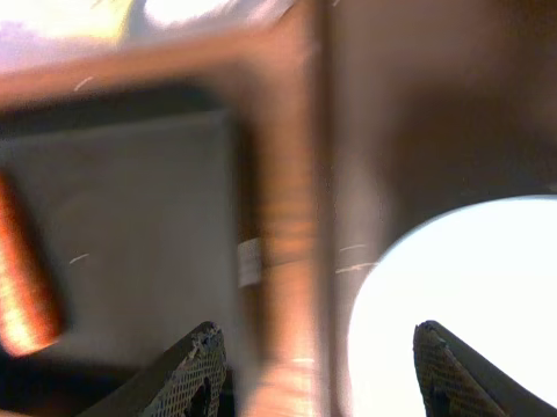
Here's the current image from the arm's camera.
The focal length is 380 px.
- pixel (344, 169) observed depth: 8 in
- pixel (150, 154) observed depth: 9 in
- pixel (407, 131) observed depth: 7 in
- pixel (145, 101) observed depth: 10 in
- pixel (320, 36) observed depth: 8 in
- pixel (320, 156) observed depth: 8 in
